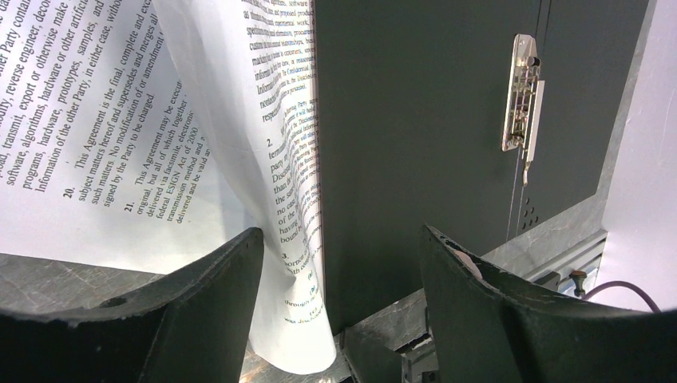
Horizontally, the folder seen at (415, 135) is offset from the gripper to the right.
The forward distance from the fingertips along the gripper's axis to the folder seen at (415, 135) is 0.102 meters.
